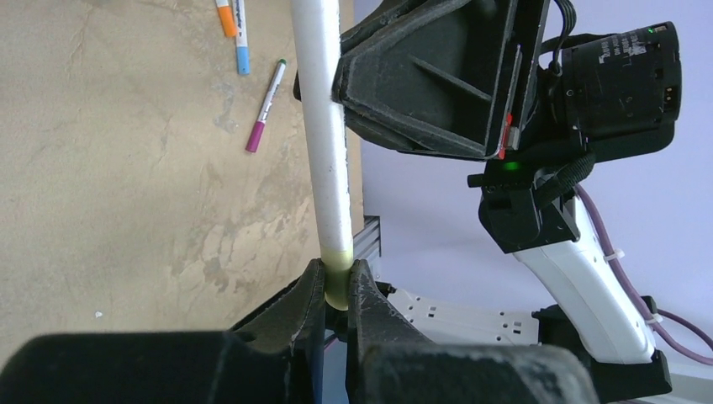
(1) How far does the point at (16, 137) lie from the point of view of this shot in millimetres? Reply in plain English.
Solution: From where the picture was taken, the point at (16, 137) is about 249 mm away.
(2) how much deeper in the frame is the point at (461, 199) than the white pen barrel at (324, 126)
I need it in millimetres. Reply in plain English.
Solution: The point at (461, 199) is farther from the camera than the white pen barrel at (324, 126) by 620 mm.
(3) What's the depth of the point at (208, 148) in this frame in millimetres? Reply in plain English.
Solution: The distance between the camera and the point at (208, 148) comes out to 396 mm.
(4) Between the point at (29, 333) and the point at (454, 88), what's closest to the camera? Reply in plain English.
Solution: Checking the point at (29, 333) against the point at (454, 88), the one with less depth is the point at (454, 88).
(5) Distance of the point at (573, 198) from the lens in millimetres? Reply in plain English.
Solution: The point at (573, 198) lies at roughly 290 mm from the camera.
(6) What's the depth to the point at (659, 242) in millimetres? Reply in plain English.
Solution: The distance from the camera to the point at (659, 242) is 645 mm.
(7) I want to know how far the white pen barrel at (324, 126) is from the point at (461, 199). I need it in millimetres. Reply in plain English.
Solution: Straight-line distance, the white pen barrel at (324, 126) to the point at (461, 199): 655 mm.
